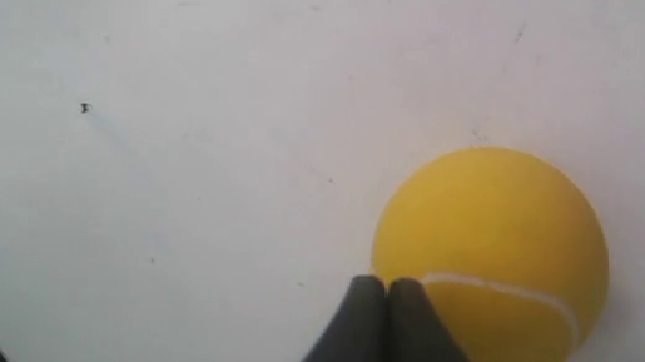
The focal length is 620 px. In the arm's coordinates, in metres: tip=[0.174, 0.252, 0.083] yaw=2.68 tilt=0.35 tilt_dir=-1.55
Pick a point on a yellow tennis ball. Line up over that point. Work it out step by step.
Yellow tennis ball: at (491, 259)
Going straight down, the gripper lands at: (418, 255)
Error right in the image ~ 0.021 m
Error up in the image ~ 0.012 m
Image right, in the arm's axes = (cos(yaw), sin(yaw)) = (cos(2.68), sin(2.68)) = (-0.895, 0.445)
Image up, in the arm's axes = (-sin(yaw), cos(yaw)) = (-0.445, -0.895)
Move = error right * image right + error up * image up = 0.021 * (-0.895, 0.445) + 0.012 * (-0.445, -0.895) = (-0.024, -0.001) m
Goal = tip + move = (0.174, 0.252) + (-0.024, -0.001) = (0.150, 0.251) m
Length of the move = sqrt((-0.024)**2 + (-0.001)**2) = 0.024 m
Lined up before moving (within 0.02 m)? 0.024 >= 0.02, so no
